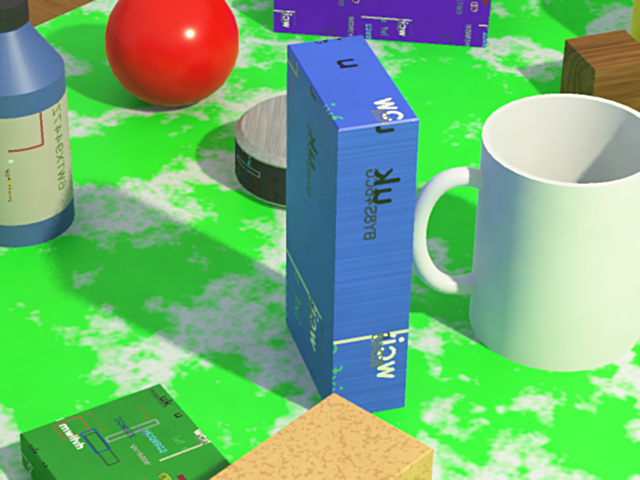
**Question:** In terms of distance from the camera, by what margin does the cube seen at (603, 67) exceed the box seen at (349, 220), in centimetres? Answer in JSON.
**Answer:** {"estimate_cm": 28.3}

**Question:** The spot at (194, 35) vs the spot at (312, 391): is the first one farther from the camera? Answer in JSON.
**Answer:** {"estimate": true}

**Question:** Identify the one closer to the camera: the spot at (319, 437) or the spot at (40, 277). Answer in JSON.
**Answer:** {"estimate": "spot at (319, 437)"}

